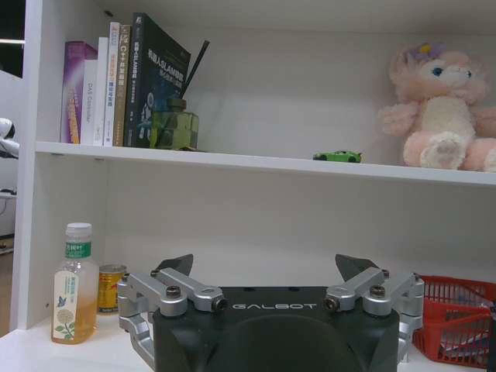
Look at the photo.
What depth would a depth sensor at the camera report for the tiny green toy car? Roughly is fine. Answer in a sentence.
Along the camera's viewing axis, the tiny green toy car is 52 centimetres out.
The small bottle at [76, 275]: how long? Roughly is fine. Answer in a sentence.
The longest visible dimension of the small bottle at [76, 275] is 20 centimetres.
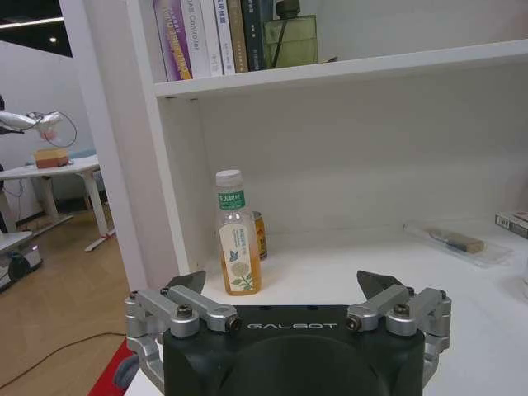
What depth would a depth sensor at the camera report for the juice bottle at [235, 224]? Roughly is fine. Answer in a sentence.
Along the camera's viewing axis, the juice bottle at [235, 224] is 50 centimetres out.
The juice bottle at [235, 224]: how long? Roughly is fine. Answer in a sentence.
The longest visible dimension of the juice bottle at [235, 224] is 20 centimetres.
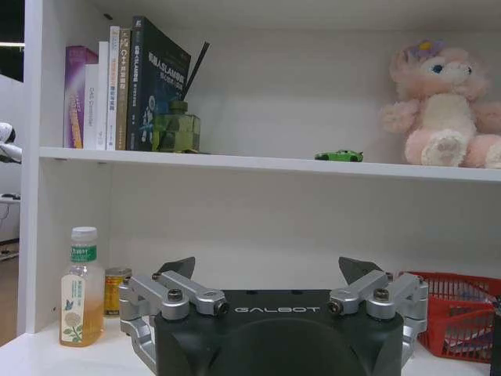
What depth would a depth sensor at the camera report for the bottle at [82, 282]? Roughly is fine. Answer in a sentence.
Along the camera's viewing axis, the bottle at [82, 282] is 52 centimetres out.
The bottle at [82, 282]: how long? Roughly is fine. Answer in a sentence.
The longest visible dimension of the bottle at [82, 282] is 20 centimetres.
